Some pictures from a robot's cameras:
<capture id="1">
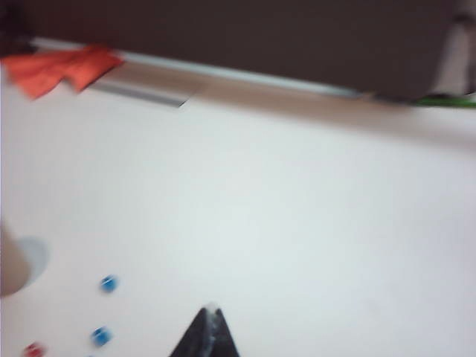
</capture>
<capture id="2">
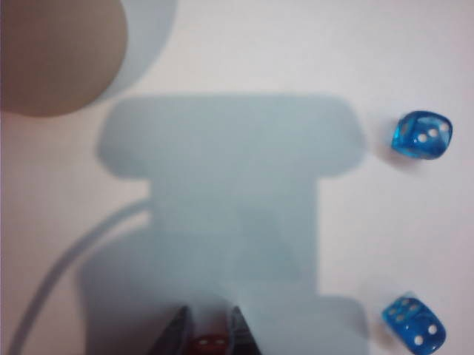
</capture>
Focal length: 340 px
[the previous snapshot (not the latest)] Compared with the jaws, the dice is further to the left in the image.
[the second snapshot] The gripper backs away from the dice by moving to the left.
